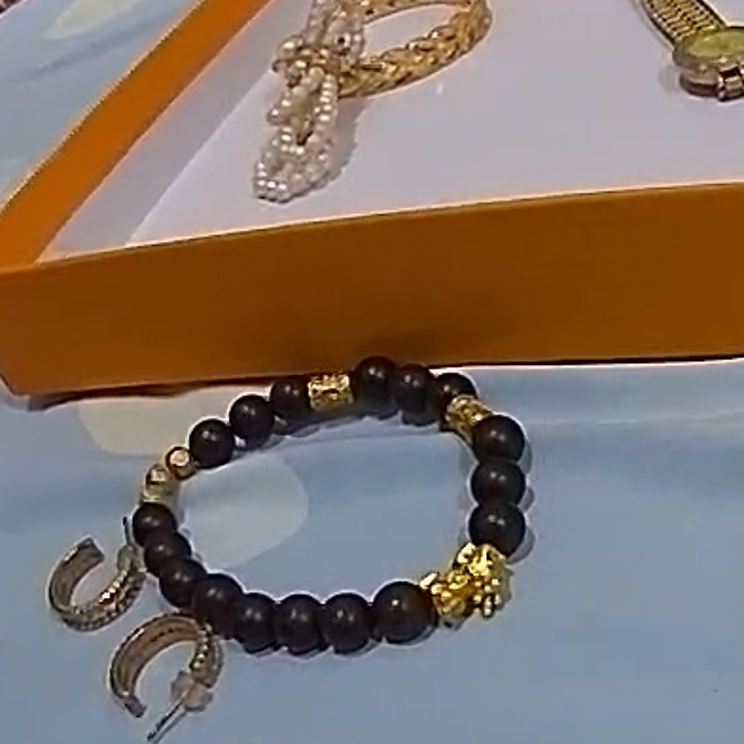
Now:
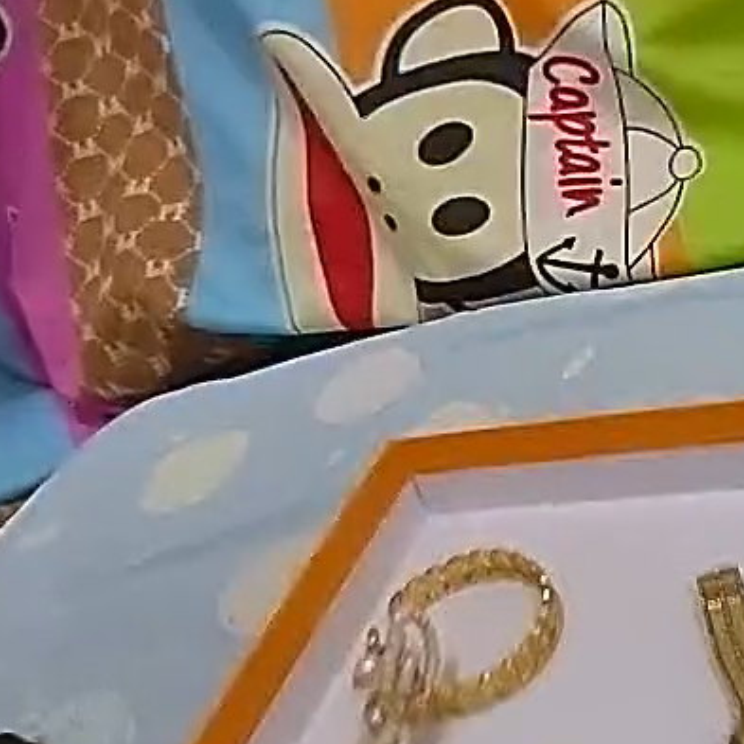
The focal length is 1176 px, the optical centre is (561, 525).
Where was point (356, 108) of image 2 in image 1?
out of view
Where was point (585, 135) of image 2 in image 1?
out of view
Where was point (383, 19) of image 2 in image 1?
out of view
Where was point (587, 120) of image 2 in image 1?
out of view
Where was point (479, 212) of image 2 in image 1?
out of view
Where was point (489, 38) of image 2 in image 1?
out of view
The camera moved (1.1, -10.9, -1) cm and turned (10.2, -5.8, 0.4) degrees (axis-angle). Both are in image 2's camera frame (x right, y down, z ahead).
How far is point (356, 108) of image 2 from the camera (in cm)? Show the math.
Match in image 1: out of view, so can't triangulate
Depth ≈ 52.8 cm
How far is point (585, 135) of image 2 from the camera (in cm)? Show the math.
Match in image 1: out of view, so can't triangulate
Depth ≈ 53.8 cm
